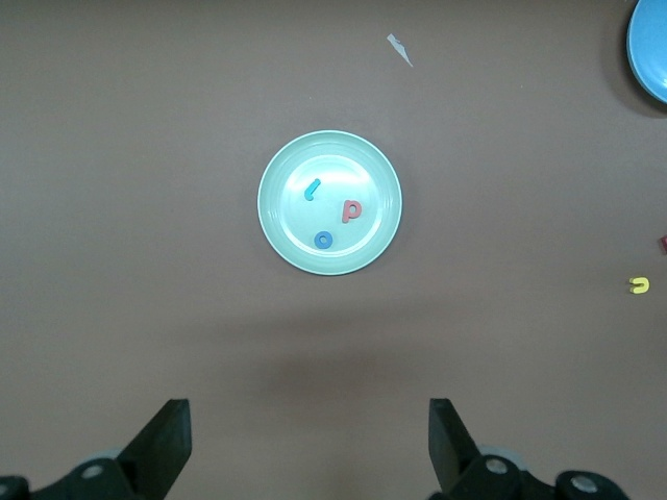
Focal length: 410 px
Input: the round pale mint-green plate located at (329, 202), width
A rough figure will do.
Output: 8 inches.
